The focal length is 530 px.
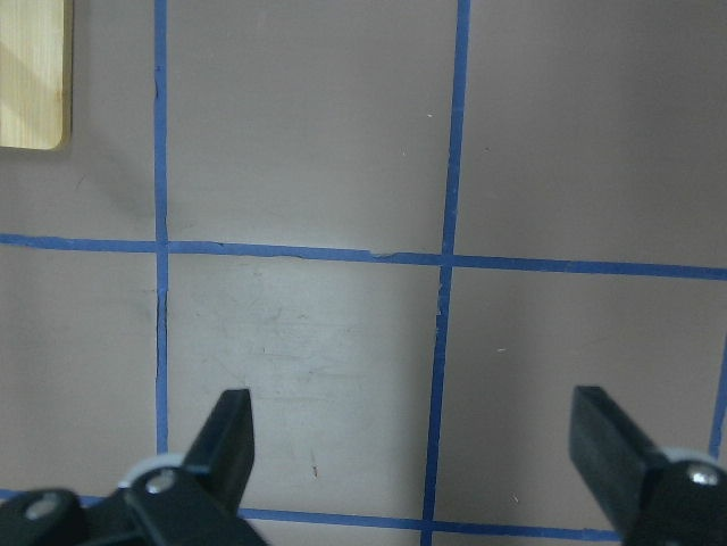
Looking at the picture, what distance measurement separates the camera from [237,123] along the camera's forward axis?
424mm

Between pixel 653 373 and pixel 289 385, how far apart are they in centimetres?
30.5

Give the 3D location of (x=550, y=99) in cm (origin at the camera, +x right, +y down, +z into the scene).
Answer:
(13.8, -13.3, 41.3)

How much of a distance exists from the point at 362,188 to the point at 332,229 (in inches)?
1.63

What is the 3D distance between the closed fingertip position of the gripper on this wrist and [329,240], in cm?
28.7

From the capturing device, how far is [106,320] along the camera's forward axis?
0.451 m

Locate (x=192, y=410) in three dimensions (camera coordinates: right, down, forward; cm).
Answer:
(-15.6, 12.0, 45.9)

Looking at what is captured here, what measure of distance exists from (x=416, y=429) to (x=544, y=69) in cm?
30.9

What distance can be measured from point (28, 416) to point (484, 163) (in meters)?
0.448

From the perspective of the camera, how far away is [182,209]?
43.6 centimetres

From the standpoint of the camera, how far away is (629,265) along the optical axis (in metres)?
0.428

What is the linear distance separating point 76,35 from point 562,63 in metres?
0.383

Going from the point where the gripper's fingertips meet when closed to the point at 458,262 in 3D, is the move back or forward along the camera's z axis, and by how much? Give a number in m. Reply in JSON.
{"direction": "forward", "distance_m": 0.274}

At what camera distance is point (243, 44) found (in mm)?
416

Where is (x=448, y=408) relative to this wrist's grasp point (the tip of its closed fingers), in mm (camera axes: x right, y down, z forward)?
(52, 78, 292)

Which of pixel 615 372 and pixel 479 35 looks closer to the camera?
pixel 479 35

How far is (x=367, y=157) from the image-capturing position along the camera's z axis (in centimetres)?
42.4

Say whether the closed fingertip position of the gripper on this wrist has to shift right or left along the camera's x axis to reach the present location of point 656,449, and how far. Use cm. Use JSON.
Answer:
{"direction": "right", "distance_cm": 4.8}

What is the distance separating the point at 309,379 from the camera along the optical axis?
0.451 m

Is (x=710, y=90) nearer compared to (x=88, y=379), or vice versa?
(x=710, y=90)

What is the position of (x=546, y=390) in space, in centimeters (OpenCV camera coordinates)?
(14.6, 10.0, 44.6)

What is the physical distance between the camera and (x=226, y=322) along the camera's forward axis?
0.447 meters

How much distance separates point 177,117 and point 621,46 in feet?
1.152

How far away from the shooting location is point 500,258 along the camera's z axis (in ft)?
1.416
